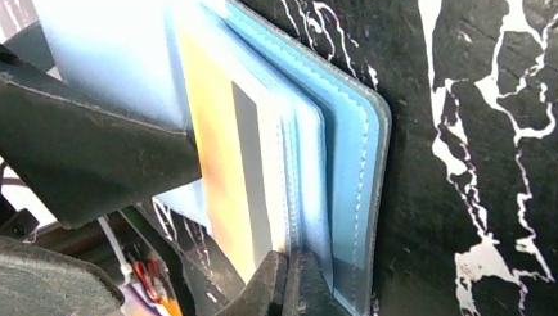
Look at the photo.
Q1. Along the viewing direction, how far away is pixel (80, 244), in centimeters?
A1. 37.8 cm

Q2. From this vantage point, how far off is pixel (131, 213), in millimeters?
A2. 370 mm

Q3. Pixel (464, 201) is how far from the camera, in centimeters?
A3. 9.7 cm

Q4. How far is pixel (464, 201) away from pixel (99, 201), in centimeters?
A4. 14.7 cm

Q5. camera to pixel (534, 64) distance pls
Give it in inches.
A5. 3.0 in

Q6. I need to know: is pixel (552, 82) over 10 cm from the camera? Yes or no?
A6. no

